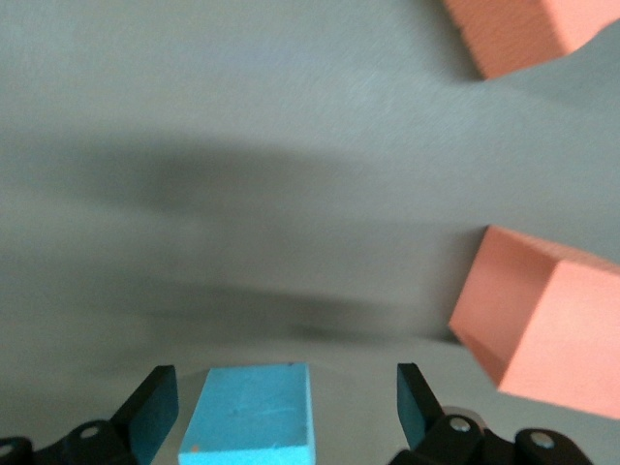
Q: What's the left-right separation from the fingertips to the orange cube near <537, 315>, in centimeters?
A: right 10
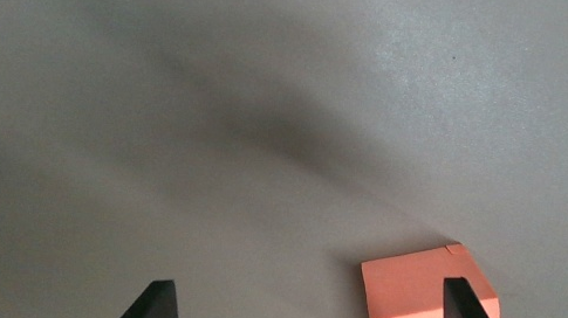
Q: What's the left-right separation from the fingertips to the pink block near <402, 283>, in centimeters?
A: right 4
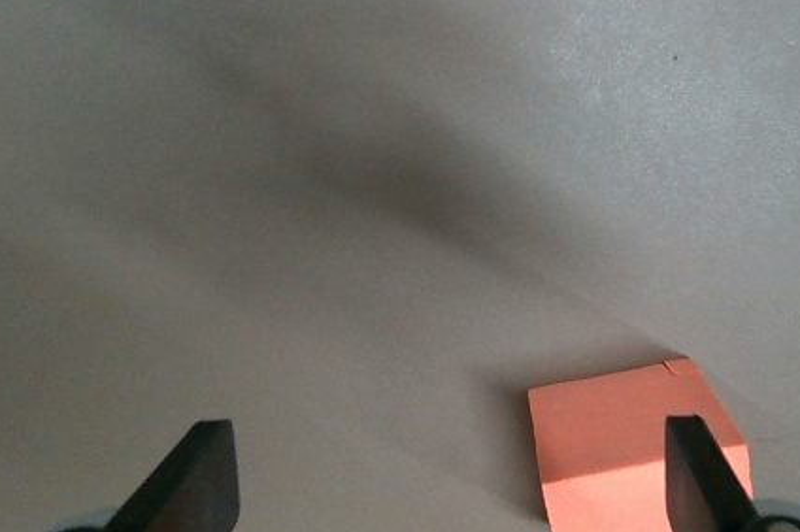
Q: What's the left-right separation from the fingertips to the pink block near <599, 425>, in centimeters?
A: right 4
